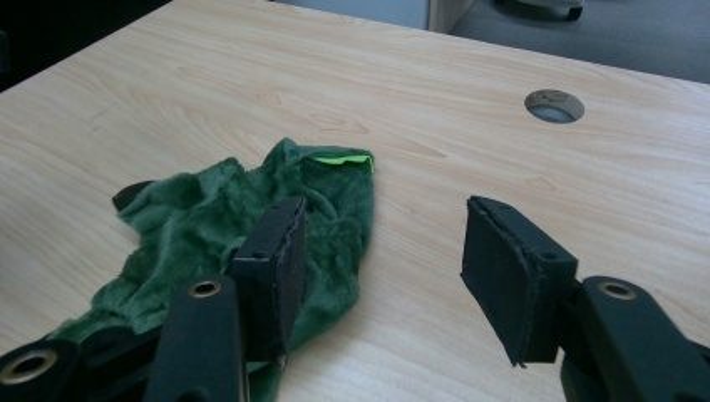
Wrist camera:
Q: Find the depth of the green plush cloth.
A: 23.6 centimetres
